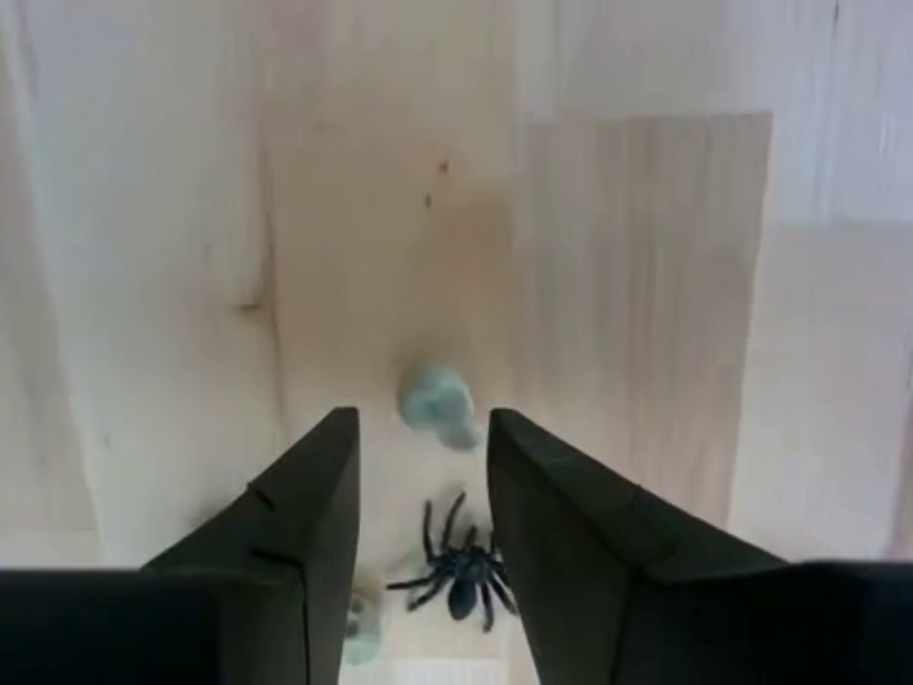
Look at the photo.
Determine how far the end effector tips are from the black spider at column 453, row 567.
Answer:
I'd put it at 35 millimetres.
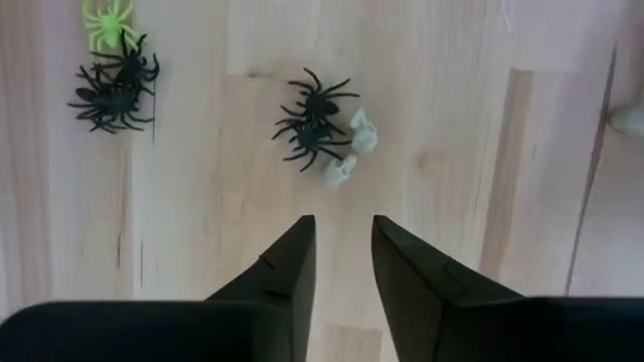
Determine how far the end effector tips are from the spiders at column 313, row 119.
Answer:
I'd put it at 64 millimetres.
